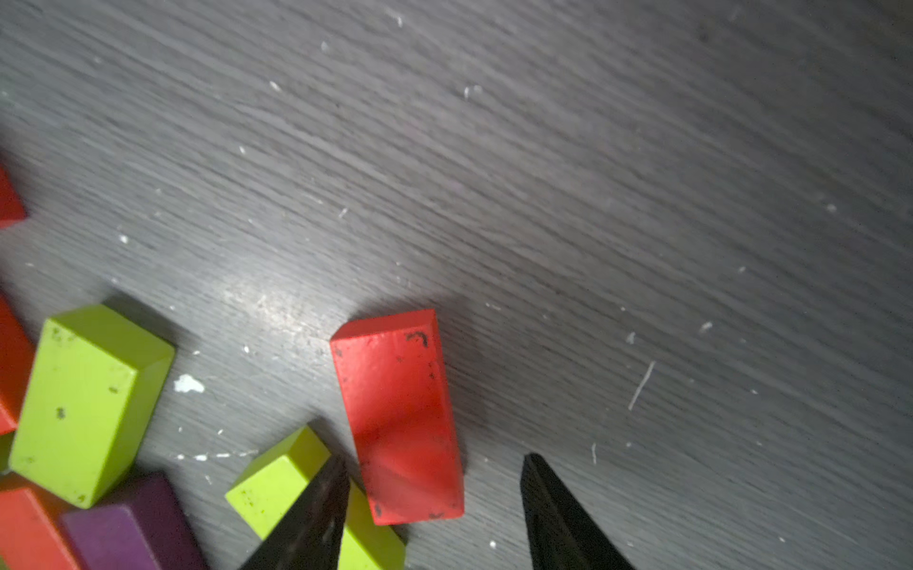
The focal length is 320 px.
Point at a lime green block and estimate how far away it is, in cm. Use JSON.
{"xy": [102, 363], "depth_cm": 9.6}
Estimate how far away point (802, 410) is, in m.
0.095
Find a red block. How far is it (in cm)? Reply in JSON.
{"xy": [388, 355], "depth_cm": 8.6}
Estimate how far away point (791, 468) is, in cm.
10.0
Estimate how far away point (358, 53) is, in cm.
8.6
